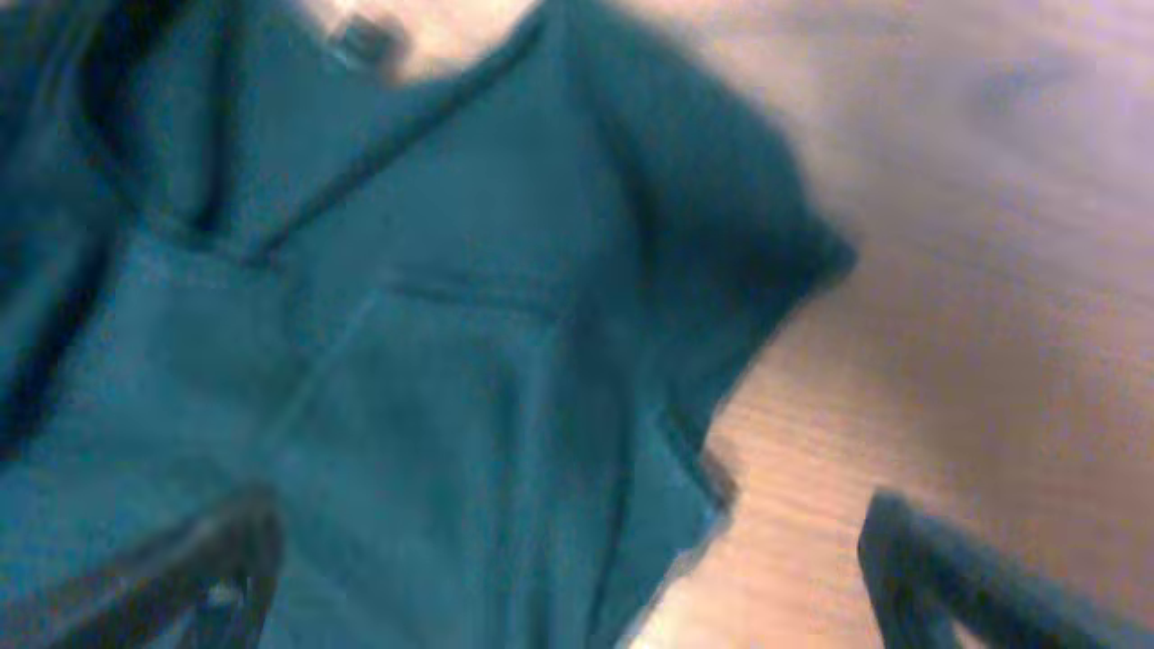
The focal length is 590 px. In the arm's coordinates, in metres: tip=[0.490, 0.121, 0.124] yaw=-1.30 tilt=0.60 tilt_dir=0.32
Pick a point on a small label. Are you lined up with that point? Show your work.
Small label: pixel (361, 33)
Where the gripper would land if it went straight down: (584, 471)
Offset right in the picture ≈ -0.097 m
Offset up in the picture ≈ 0.184 m
Picture right, in the arm's axes = (cos(yaw), sin(yaw)) = (cos(-1.30), sin(-1.30)) = (0.267, -0.964)
Picture up, in the arm's axes = (-sin(yaw), cos(yaw)) = (0.964, 0.267)
Move = offset right × picture right + offset up × picture up = -0.097 × (0.267, -0.964) + 0.184 × (0.964, 0.267) = (0.151, 0.143) m
New position = tip + move = (0.490, 0.121) + (0.151, 0.143) = (0.641, 0.264) m
Distance to move = √(0.151² + 0.143²) = 0.208 m
Lined up (within 0.02 m)? 0.208 ≥ 0.02, so no
